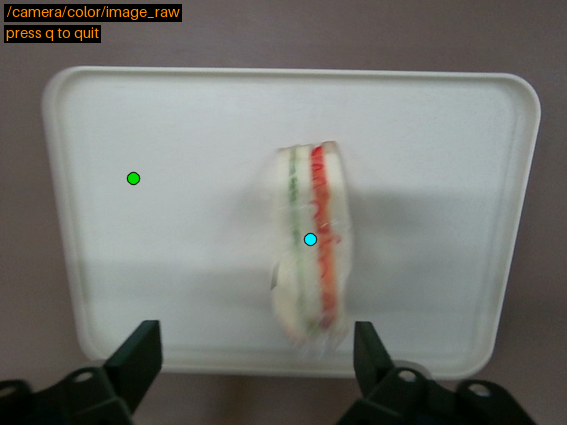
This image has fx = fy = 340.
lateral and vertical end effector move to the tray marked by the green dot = Left by 11.5 centimeters; up by 6.3 centimeters.
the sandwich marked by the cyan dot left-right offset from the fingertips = Right by 3.1 centimeters.
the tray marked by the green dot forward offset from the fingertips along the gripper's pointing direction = 13.6 centimeters.
